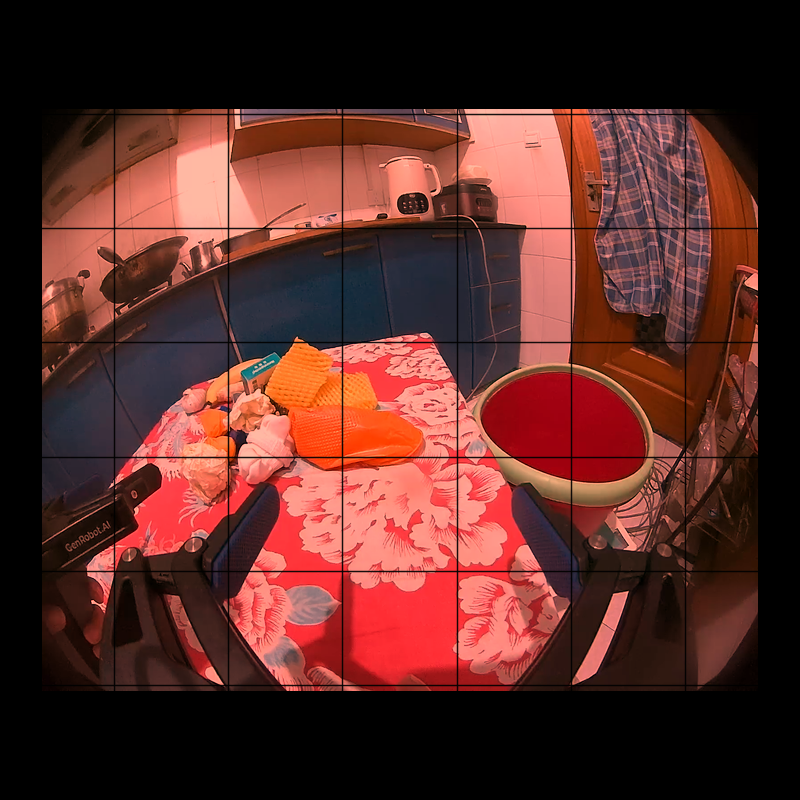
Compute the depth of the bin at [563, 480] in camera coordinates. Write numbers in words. Eight inches.
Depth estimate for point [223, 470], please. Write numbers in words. Nine inches.
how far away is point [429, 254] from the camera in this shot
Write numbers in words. Thirty-three inches.
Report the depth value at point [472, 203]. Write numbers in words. Thirty-eight inches.
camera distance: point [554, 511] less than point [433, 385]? Yes.
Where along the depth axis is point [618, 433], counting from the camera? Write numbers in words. Twelve inches.
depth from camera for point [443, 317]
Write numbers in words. Thirty-eight inches.
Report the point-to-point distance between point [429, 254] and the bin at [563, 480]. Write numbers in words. Thirty-three inches.
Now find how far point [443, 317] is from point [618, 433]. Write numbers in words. Thirty-one inches.
